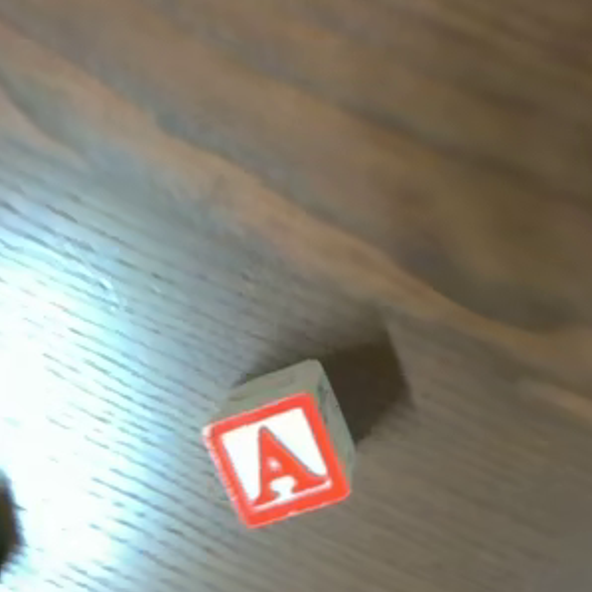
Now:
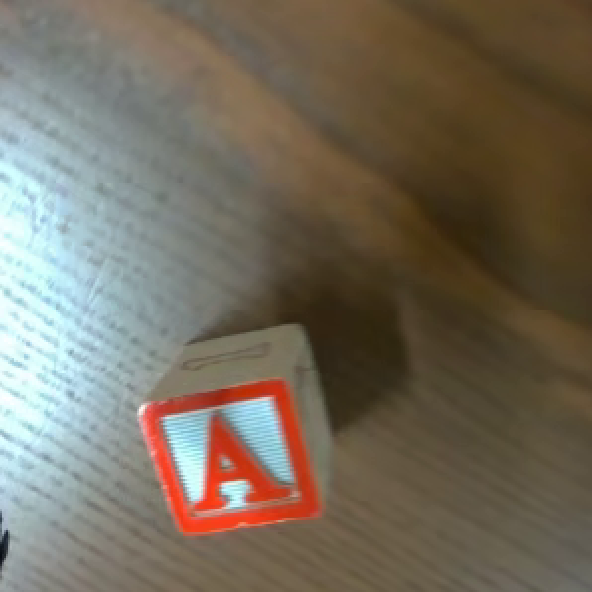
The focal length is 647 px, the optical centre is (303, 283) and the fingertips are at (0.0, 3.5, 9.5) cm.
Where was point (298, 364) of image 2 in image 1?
[320, 386]
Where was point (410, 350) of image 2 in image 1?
[403, 367]
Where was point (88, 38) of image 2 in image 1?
[137, 169]
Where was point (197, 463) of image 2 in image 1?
[252, 468]
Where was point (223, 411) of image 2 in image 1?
[266, 424]
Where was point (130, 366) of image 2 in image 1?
[190, 411]
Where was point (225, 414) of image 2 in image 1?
[268, 426]
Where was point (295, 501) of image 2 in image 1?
[328, 488]
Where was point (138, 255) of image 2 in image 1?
[188, 322]
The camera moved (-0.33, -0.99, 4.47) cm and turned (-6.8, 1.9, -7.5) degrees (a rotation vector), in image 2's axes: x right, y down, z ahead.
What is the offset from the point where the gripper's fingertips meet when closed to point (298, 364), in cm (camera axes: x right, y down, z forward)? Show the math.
In image 1: (320, 386)
Lens distortion: small
With the camera's turn undone = (320, 386) rotated by (6.8, -1.9, 7.5) degrees = (290, 308)
Disparity in y = 308 - 364 = -56 px
Pixels from centre = 308 - 283 = 25 px
Depth = (focal length × move down - pixels from centre × move ahead) / disparity = (647 × (-0.99) - 25 × 4.47) / (-56) = (-640.53 - 111.75) / (-56) = -752.28 / (-56) = 13.4 cm
Right of the camera = (x - centre x) × depth / focal length = (298 - 303) × 13.4 / 647 = -0.1 cm
Down from the camera = (y - centre y) × depth / focal length = (364 - 283) × 13.4 / 647 = 1.7 cm
From the fingertips = (right, down, depth) - fingertips = (-0.1, 1.7, 13.4) - (0.0, 3.5, 9.5) = (-0.1, -1.8, 3.9) cm
Between the fingers? no
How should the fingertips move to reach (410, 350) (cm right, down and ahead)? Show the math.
In image 1: (403, 367)
Lens distortion: small
With the camera's turn undone = (403, 367) rotated by (6.8, -1.9, 7.5) degrees = (374, 300)
Disparity in y = 300 - 350 = -50 px
Pixels from centre = 300 - 283 = 17 px
Depth = (focal length × move down - pixels from centre × move ahead) / disparity = (647 × (-0.99) - 17 × 4.47) / (-50) = (-640.53 - 75.99) / (-50) = -716.52 / (-50) = 14.3 cm
Right of the camera = (x - centre x) × depth / focal length = (410 - 303) × 14.3 / 647 = 2.4 cm
Down from the camera = (y - centre y) × depth / focal length = (350 - 283) × 14.3 / 647 = 1.5 cm
From the fingertips = (right, down, depth) - fingertips = (2.4, 1.5, 14.3) - (0.0, 3.5, 9.5) = (2.4, -2.0, 4.8) cm
Between the fingers? no
